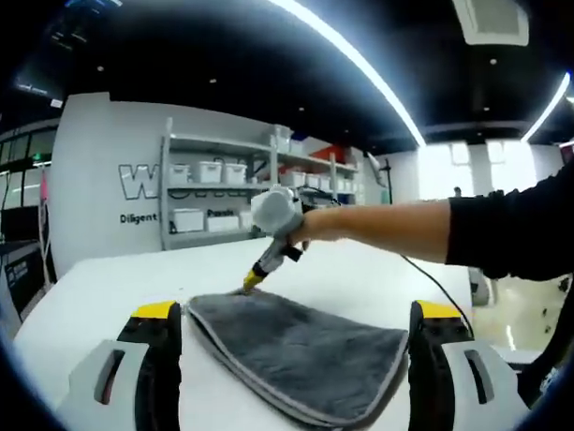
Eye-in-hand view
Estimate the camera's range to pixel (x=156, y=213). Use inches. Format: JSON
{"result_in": 87.3}

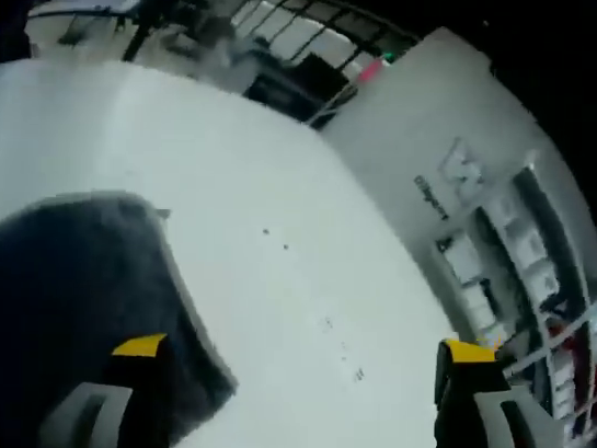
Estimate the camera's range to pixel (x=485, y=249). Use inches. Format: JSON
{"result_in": 69.0}

